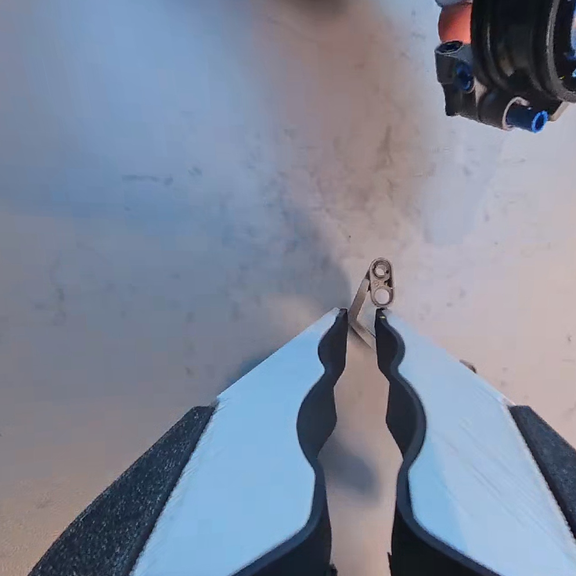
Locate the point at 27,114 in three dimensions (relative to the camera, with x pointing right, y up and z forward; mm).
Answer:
(-82, 54, 183)

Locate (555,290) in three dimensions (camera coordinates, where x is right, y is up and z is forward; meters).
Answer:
(0.120, -0.001, 0.192)

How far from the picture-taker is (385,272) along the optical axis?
168 millimetres

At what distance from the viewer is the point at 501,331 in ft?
0.589

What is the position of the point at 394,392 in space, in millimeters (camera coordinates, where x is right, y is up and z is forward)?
(25, -24, 101)

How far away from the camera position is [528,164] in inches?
8.62

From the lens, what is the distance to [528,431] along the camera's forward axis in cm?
7.9

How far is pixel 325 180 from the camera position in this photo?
0.194 m

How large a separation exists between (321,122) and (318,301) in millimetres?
79

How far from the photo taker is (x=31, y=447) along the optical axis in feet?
0.459

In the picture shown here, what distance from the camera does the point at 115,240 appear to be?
0.170 metres

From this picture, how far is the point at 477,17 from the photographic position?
0.101 m

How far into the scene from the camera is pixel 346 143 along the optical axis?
0.203 m
